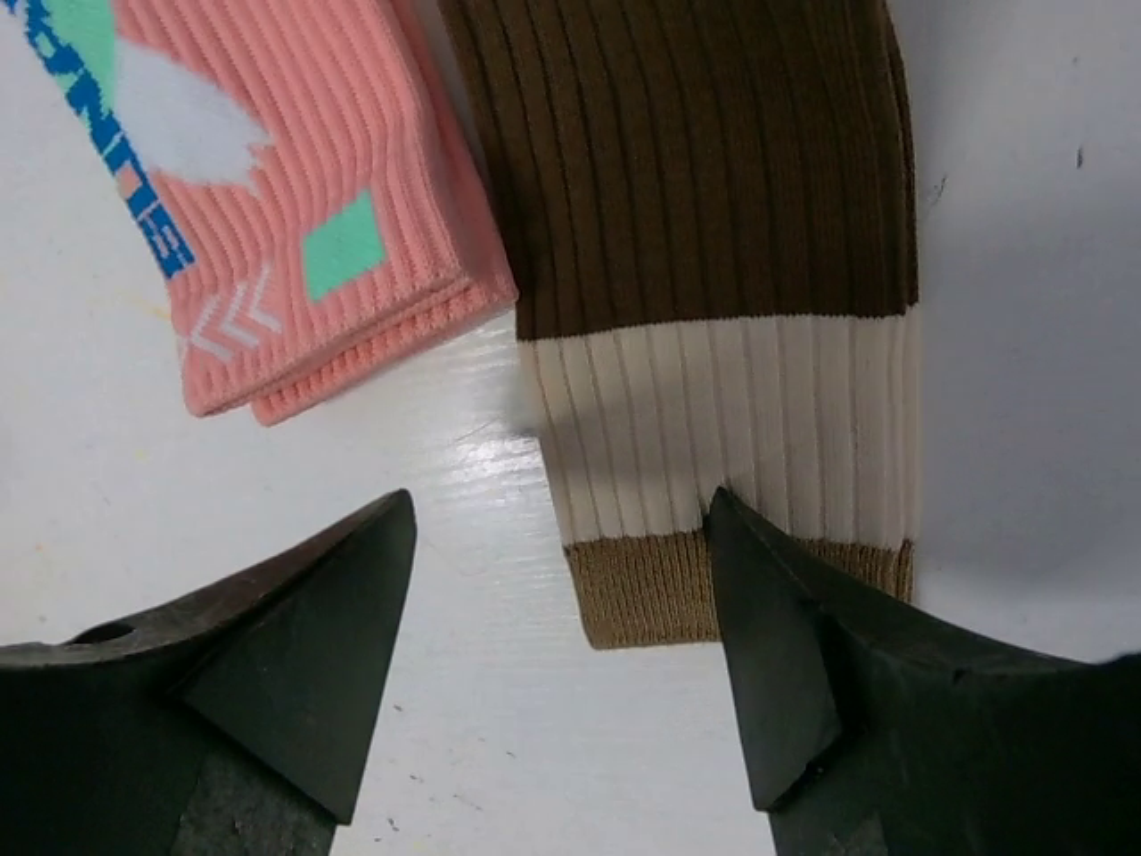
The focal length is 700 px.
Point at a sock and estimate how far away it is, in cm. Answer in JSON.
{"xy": [699, 161], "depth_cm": 11.4}
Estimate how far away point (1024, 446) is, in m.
0.123
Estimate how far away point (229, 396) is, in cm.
14.8
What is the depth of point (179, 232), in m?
0.149
